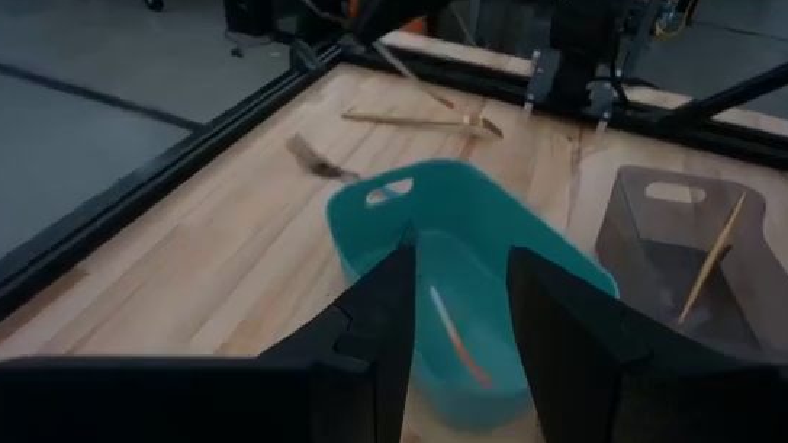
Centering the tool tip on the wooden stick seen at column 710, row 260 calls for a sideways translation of 9.2 in to the right.
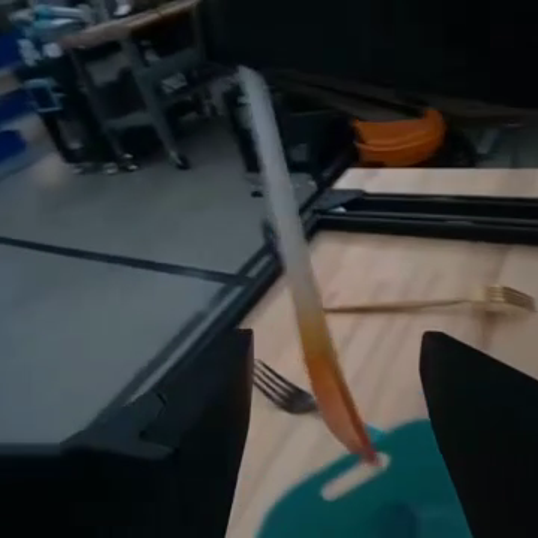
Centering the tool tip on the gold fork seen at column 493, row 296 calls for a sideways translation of 7.1 in to the right.
